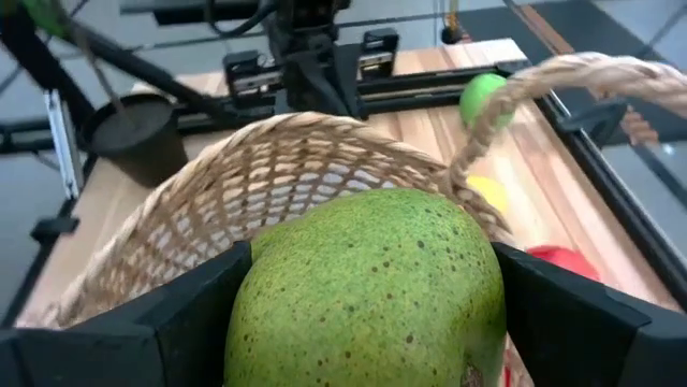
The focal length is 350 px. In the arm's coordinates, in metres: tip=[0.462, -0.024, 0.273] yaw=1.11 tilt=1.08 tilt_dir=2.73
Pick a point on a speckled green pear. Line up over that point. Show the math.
Speckled green pear: at (365, 290)
Going straight down, the gripper lands at: (374, 254)
Gap right in the image ≈ -0.003 m
Gap up in the image ≈ -0.026 m
Image right, in the arm's axes = (cos(yaw), sin(yaw)) = (cos(1.11), sin(1.11)) = (0.445, 0.896)
Image up, in the arm's axes = (-sin(yaw), cos(yaw)) = (-0.896, 0.445)
Move = gap right * image right + gap up * image up = -0.003 * (0.445, 0.896) + (-0.026) * (-0.896, 0.445) = (0.022, -0.014) m
Target = tip + move = (0.462, -0.024) + (0.022, -0.014) = (0.484, -0.038) m
Distance to move = sqrt(0.022^2 + (-0.014)^2) = 0.026 m
Lined up before the move (within 0.02 m)? 0.026 >= 0.02, so no
